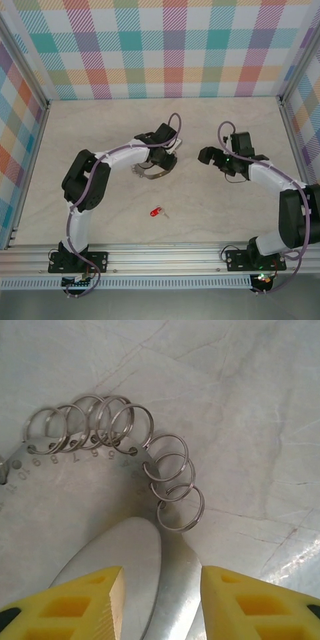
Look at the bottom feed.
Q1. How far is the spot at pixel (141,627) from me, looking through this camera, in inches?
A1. It's roughly 5.0 inches from the lens.

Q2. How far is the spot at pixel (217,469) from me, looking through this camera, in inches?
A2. It's roughly 5.0 inches from the lens.

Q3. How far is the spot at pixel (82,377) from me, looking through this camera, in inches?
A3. It's roughly 4.9 inches from the lens.

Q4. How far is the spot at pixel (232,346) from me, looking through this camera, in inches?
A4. It's roughly 5.0 inches from the lens.

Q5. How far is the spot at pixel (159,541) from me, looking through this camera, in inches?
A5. It's roughly 5.0 inches from the lens.

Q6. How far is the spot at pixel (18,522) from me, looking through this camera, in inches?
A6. It's roughly 4.8 inches from the lens.

